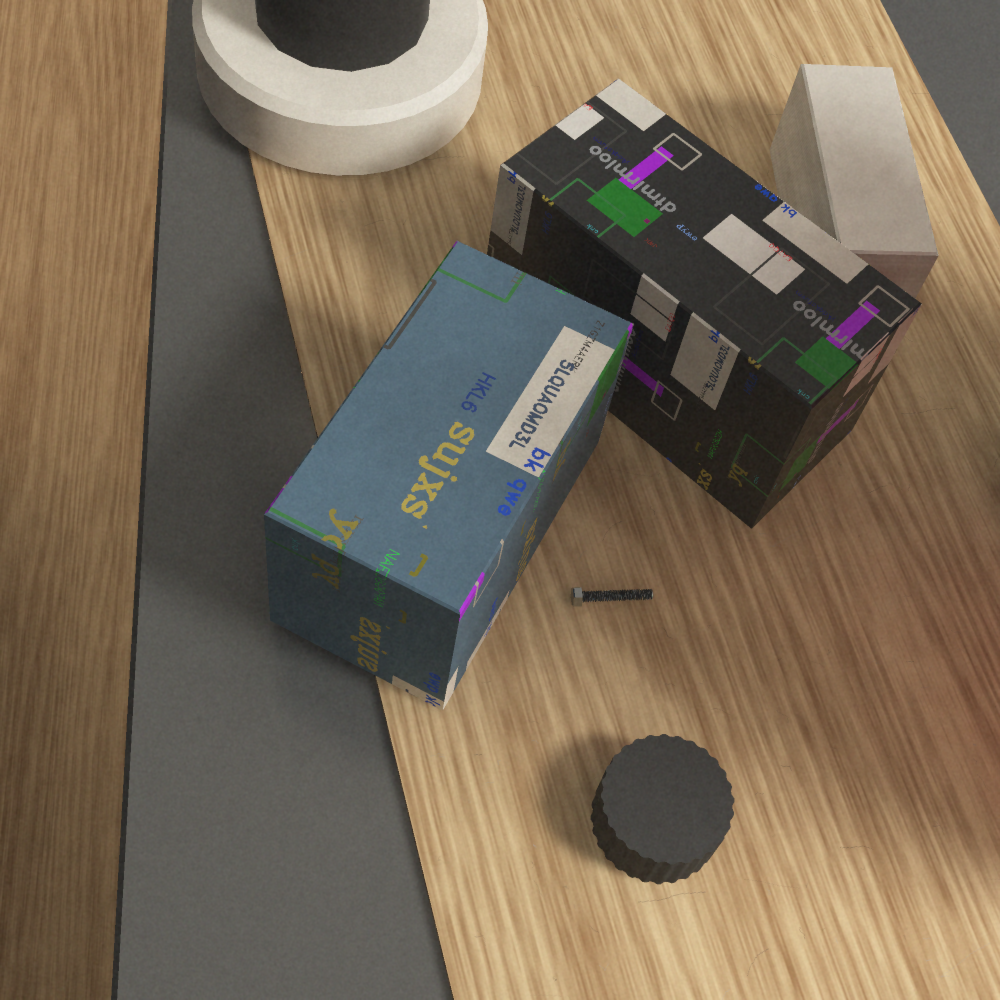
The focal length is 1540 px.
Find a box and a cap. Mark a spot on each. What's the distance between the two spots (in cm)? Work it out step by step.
Box: pixel (702, 295), depth ≈ 49.2 cm
Cap: pixel (662, 809), depth ≈ 46.4 cm
Offset in the image plane ≈ 15.9 cm
Depth offset = 49.2 - 46.4 = 2.8 cm
Straight-line distance = √(offset in the image plane² + depth offset²) = √(15.9² + 2.8²) = 16.1 cm
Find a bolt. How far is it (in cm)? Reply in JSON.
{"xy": [608, 595], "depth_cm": 51.7}
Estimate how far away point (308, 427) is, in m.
0.55
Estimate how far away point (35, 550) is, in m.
1.24
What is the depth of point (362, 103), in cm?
57.6
